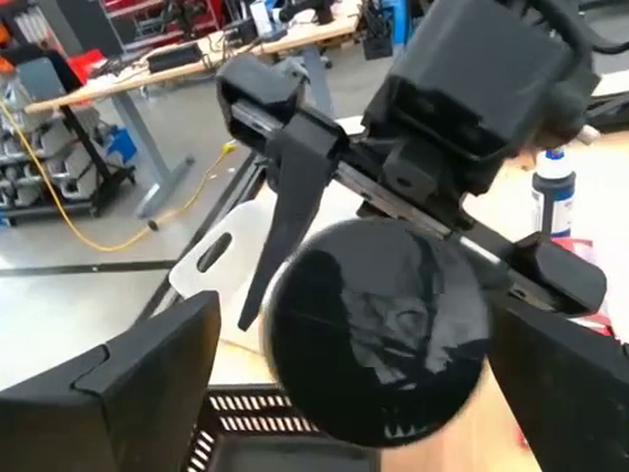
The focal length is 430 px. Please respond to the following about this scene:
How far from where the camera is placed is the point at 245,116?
185 millimetres

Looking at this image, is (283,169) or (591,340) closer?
(591,340)

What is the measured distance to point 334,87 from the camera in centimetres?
339.0

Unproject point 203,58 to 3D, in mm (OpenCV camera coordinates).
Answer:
(-509, -815, 1943)

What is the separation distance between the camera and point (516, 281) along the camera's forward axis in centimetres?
16.5

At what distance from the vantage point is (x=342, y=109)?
2.991m

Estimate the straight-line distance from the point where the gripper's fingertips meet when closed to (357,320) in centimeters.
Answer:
2.0

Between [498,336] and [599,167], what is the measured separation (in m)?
0.496

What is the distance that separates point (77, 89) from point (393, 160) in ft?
8.345

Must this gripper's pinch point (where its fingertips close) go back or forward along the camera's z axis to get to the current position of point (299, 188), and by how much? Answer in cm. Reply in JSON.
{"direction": "forward", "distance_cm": 6.2}

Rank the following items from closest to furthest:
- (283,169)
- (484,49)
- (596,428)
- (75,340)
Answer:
(596,428), (484,49), (283,169), (75,340)

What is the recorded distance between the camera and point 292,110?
17.4 cm

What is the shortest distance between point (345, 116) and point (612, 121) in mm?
2479

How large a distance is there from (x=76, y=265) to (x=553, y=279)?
263.8 cm

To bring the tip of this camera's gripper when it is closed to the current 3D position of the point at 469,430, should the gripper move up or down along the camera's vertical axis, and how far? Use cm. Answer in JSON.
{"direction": "down", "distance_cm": 11.7}

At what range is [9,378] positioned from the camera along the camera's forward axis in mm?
1780

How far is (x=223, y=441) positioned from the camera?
33.7 centimetres

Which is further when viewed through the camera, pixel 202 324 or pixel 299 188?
pixel 299 188

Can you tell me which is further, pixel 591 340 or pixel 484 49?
pixel 484 49

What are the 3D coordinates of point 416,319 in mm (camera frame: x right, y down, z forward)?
(21, 18, 90)

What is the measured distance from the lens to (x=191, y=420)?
3.52 inches

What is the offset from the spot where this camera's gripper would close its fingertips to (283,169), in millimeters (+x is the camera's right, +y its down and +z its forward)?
(-22, -47, 62)

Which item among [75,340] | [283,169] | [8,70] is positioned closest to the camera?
[283,169]

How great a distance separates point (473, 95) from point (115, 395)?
126 millimetres

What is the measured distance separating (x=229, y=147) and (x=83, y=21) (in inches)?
111.24

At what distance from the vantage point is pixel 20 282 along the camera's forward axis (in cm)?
239.1

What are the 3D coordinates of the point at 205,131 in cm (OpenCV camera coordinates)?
(-92.6, -88.1, 358.5)
